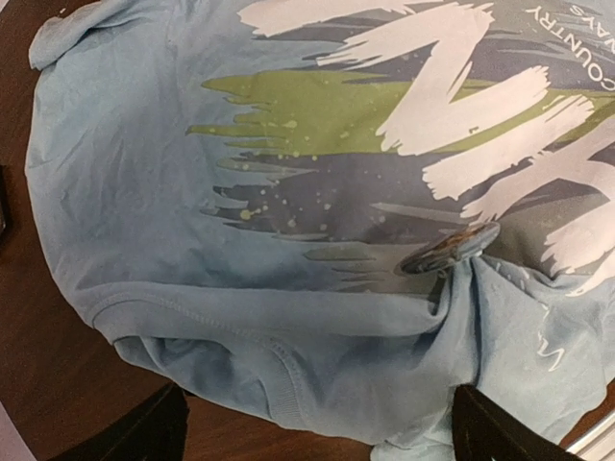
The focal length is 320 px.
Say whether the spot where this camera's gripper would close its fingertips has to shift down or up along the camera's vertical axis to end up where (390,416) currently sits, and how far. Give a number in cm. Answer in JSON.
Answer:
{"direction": "down", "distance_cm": 3.0}

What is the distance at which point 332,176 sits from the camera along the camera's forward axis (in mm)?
149

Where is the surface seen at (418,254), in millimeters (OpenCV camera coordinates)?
(48, 7, 144)

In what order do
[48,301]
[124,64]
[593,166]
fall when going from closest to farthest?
[593,166], [124,64], [48,301]

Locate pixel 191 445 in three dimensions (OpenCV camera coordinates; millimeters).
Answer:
(-86, 142, 182)

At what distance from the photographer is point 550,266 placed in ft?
0.421

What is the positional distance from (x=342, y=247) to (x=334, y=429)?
9.0 centimetres

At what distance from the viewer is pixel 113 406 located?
191 mm

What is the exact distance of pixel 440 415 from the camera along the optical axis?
0.131 meters

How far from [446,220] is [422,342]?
0.187ft

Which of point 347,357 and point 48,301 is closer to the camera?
point 347,357

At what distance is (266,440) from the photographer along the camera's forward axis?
172 millimetres

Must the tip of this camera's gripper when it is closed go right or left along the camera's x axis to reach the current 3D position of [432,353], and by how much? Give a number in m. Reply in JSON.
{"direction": "right", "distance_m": 0.051}

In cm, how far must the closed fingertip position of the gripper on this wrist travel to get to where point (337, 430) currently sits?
6.1

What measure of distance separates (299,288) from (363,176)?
0.200ft

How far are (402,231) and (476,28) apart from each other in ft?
0.401

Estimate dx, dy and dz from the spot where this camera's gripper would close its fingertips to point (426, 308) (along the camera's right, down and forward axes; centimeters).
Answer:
(4.8, -2.3, 4.2)

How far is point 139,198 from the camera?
0.541 ft

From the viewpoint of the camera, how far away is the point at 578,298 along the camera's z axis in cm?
12.6

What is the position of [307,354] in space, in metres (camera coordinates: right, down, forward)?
(-0.003, 0.053, 0.143)

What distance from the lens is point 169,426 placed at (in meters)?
0.080

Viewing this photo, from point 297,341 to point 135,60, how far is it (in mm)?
194

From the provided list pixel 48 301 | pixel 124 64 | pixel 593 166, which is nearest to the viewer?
pixel 593 166

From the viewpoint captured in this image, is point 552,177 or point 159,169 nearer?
point 552,177

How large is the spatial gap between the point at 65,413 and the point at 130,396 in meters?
0.107

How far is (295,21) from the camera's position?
145mm
